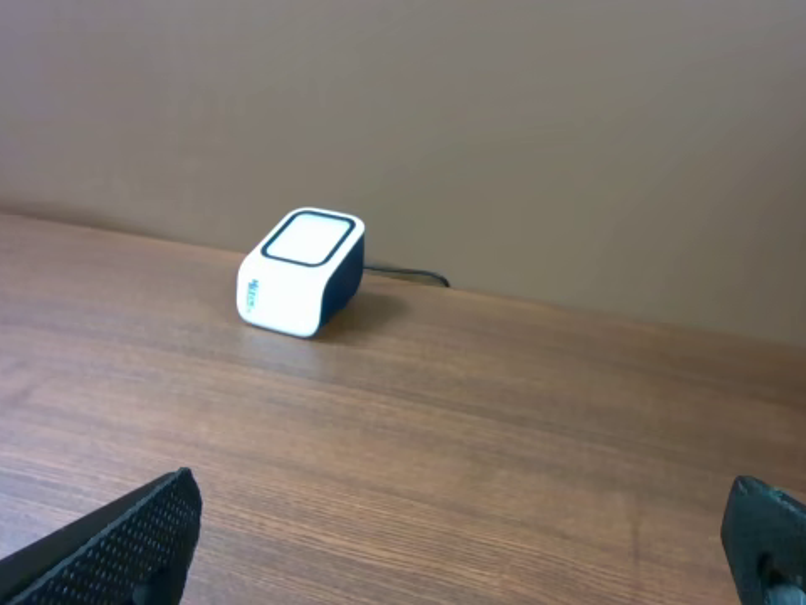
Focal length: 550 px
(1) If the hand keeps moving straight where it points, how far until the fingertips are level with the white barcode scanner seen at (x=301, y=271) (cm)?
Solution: roughly 38.8 cm
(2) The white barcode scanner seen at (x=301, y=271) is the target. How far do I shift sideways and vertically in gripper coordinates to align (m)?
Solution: left by 0.148 m, down by 0.110 m
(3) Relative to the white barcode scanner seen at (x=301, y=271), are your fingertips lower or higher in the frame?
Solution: lower
